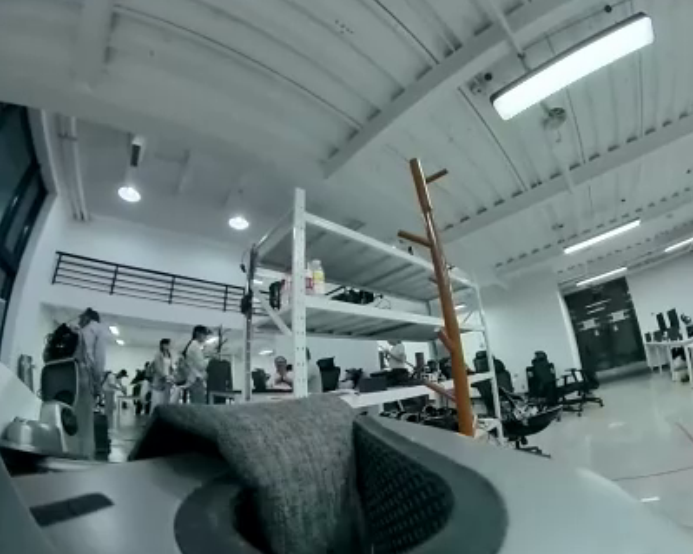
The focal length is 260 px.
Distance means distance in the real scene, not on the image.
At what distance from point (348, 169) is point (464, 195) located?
1.493 m

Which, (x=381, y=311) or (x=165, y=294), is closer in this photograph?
(x=381, y=311)

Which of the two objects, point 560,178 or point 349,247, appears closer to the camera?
point 349,247

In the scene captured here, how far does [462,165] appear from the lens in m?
2.353

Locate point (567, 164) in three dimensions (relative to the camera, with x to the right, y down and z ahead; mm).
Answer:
(2224, -1155, 2085)

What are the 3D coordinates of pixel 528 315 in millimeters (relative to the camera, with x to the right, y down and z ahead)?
(3835, 782, 4844)

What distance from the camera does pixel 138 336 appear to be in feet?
14.993

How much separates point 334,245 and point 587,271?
19.631 ft

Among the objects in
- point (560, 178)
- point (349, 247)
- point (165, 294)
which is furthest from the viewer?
point (165, 294)

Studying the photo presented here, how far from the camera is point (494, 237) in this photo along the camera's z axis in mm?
3567

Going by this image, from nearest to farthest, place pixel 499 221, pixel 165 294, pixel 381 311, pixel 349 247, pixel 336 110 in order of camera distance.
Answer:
pixel 381 311, pixel 349 247, pixel 336 110, pixel 499 221, pixel 165 294

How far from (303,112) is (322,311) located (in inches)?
58.95

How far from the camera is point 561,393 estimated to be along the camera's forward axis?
3.754 metres

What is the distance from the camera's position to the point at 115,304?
430.7cm

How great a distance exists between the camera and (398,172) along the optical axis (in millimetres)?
2433

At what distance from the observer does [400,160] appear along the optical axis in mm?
2284

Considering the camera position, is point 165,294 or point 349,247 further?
point 165,294

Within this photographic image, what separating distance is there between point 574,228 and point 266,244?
4.502 m

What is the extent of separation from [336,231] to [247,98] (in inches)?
48.95

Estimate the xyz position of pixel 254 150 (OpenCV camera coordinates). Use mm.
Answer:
(-768, -1069, 2016)

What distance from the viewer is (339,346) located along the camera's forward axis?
16.104 feet

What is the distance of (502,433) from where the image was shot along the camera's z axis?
7.173ft

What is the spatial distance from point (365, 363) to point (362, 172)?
3828 mm
